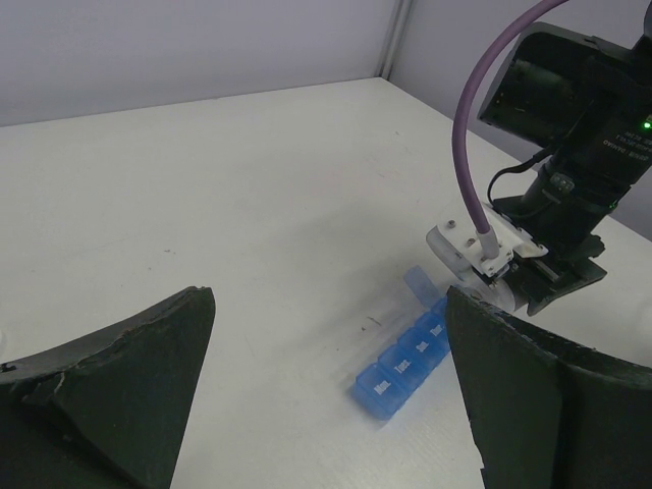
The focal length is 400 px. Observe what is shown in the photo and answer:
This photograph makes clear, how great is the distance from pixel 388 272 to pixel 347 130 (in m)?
0.31

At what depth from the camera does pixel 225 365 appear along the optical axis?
324 mm

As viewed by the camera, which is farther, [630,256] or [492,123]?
[630,256]

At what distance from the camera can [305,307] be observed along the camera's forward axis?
1.255 ft

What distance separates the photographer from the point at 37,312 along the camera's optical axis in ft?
1.06

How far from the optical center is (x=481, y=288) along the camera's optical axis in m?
0.28

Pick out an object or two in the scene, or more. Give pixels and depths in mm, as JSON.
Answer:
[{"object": "strip", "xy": [408, 357], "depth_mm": 334}]

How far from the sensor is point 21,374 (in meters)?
0.07

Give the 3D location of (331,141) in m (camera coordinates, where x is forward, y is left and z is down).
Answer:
(0.626, -0.008, -0.168)

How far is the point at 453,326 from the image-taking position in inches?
5.41

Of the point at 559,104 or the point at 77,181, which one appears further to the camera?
the point at 77,181

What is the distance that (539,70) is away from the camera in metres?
0.25

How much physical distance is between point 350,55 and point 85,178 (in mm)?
587

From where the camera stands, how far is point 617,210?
0.66m

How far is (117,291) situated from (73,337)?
0.172 feet

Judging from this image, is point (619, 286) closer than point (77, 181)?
No

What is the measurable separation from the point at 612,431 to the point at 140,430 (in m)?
0.10

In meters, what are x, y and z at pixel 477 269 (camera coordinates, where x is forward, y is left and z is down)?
(0.262, -0.099, 0.014)
